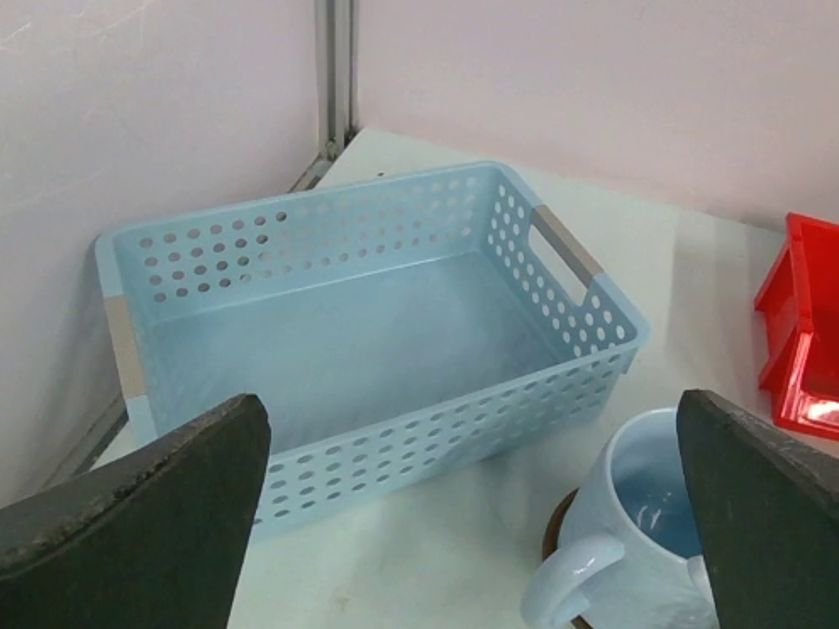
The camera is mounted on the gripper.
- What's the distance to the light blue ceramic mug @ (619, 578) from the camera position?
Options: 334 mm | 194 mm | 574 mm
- 334 mm
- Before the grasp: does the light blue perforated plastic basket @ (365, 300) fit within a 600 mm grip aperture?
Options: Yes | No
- Yes
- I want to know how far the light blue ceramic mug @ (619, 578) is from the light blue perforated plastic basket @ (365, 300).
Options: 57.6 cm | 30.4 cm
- 30.4 cm
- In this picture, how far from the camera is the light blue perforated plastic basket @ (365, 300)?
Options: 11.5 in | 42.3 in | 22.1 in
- 22.1 in
